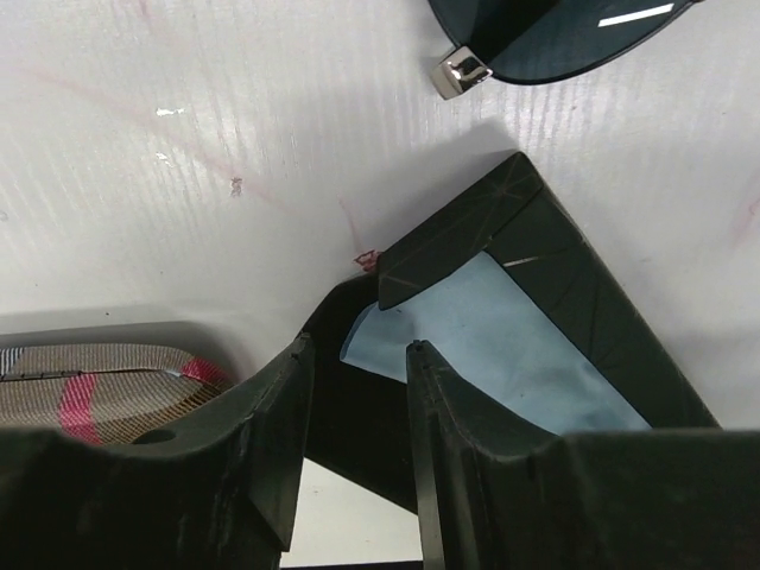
Right or left: which way to slide the gripper toward the light blue cloth at (499, 344)?
Right.
How far must the jaws travel forward to reach the level of the black-framed sunglasses at (558, 36), in cm? Round it.
2 centimetres.
What about the plain black case at (594, 297), within 9 centimetres of the jaw tips? True or false?
True.
How far are the pincers' tips from the plaid case at (95, 385), in cm? Round it.
8 centimetres.
Please say whether the black-framed sunglasses at (558, 36) lies to the right of the robot's hand. True or false?
True.
